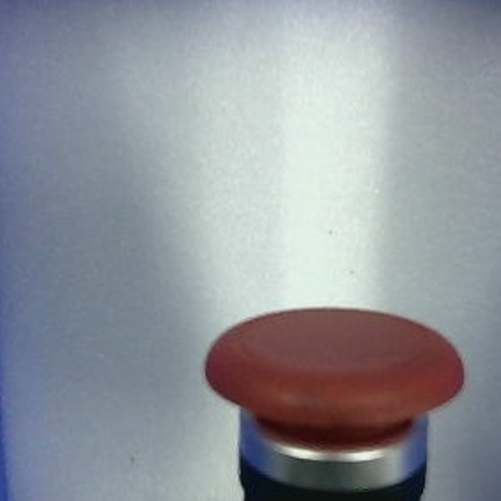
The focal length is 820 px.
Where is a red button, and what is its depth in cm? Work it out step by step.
Location: (324, 374)
Endpoints: (208, 376), (462, 376)
Size in the image = 462 - 208 = 254 px
Actual size ≈ 4.2 cm
Depth = focal length × actual size / size in the image = 820 × 4.2 / 254 = 13.6 cm
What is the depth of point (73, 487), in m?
0.22
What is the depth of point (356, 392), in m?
0.13
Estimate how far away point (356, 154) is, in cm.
19.9
